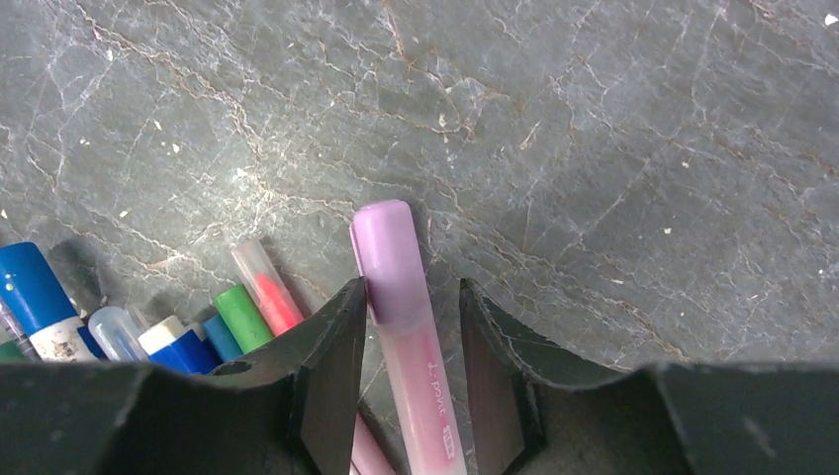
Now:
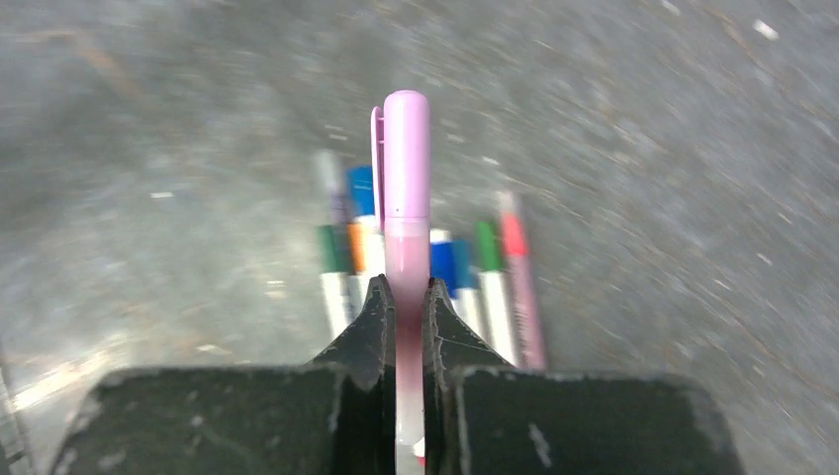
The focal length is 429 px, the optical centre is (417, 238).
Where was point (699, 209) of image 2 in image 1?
[570, 178]
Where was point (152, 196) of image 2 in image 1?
out of view
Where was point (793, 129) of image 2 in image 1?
[680, 23]
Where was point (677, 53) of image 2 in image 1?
out of view
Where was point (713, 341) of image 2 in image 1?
[618, 363]
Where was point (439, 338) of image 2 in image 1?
on the gripper
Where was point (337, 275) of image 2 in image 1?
hidden
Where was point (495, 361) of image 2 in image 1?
on the gripper
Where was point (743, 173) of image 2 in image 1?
[621, 109]
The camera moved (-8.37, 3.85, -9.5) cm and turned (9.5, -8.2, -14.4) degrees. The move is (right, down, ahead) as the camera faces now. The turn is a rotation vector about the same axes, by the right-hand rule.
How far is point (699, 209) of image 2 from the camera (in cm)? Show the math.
Same point in image 1: (570, 178)
Lens distortion: small
Without the rotation = (570, 178) rotated by (-9.5, 8.2, 14.4) degrees = (644, 298)
Parallax in y = 298 - 209 = 89 px
Pixels from centre = 298 - 238 = 60 px
Depth = (focal length · move down - pixels from centre · move ahead) / parallax = (429 · 3.85 - 60 · (-9.5)) / 89 = (1651.65 - (-570)) / 89 = 2221.65 / 89 = 25.0 cm
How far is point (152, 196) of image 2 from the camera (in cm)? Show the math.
Same point in image 1: out of view, so can't triangulate
Depth by eye ≈ 29.8 cm
